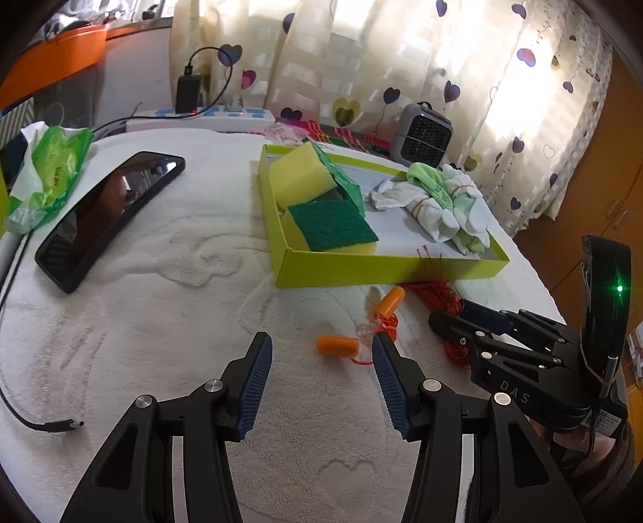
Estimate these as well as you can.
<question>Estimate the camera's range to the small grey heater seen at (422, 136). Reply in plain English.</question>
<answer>The image puts the small grey heater seen at (422, 136) at a depth of 39.2 cm.</answer>
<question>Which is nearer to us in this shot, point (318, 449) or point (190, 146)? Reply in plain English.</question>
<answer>Looking at point (318, 449) and point (190, 146), the camera sits closer to point (318, 449).</answer>
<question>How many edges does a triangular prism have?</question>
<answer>Nine edges</answer>
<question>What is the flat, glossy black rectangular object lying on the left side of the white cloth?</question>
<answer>It is a smartphone.</answer>
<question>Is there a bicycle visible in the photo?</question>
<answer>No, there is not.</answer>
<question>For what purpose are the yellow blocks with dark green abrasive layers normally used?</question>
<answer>Scrubbing and washing dishes</answer>
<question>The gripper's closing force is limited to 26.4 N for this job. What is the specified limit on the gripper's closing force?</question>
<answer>The gripper's closing force is limited to 26.4 N.</answer>
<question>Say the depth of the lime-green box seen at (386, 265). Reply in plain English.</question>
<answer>The lime-green box seen at (386, 265) lies at roughly 16.5 cm from the camera.</answer>
